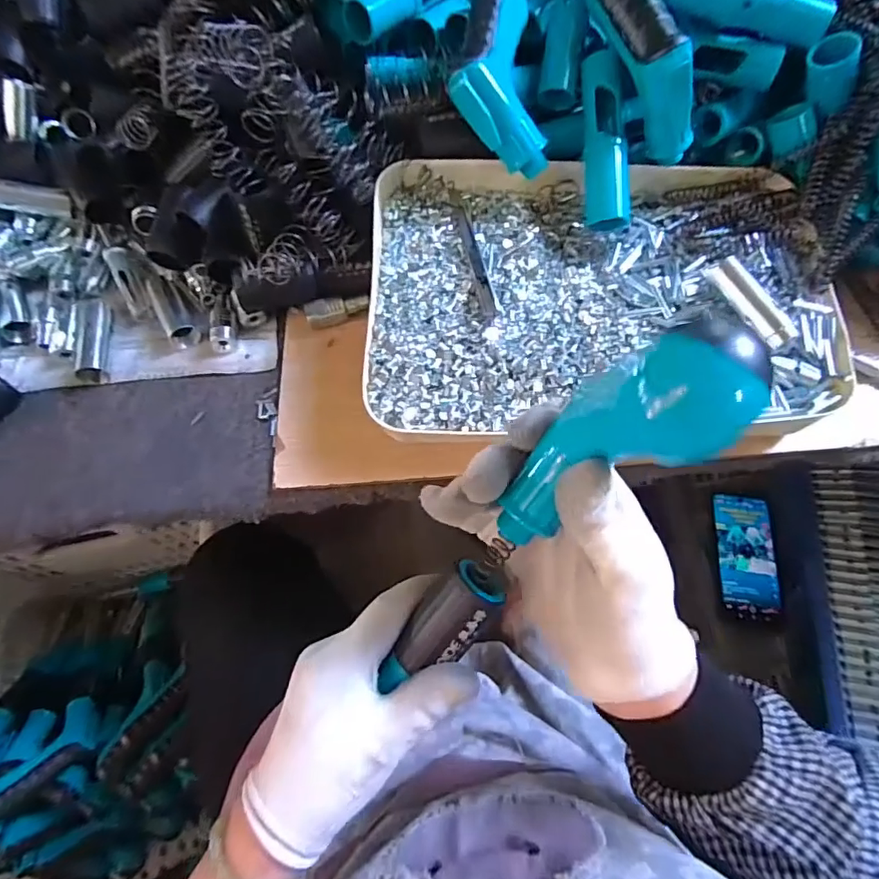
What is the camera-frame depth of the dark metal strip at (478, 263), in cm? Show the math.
Edge pixels: (461, 205), (491, 319)
Physical size across the view ≈ 8.6 cm
Size in the image = √((491 - 461)² + (319 - 205)²) = 118 px
Focal length ≈ 520 px
Depth = focal length · physical size / size in the image = 520 · 8.6 / 118 = 37.9 cm
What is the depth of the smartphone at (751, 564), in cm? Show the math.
Edge pixels: (740, 495), (753, 619)
Physical size across the view ≈ 15.4 cm
Size in the image = √((753 - 740)² + (619 - 495)²) = 125 px
Depth = focal length · physical size / size in the image = 520 · 15.4 / 125 = 64.1 cm
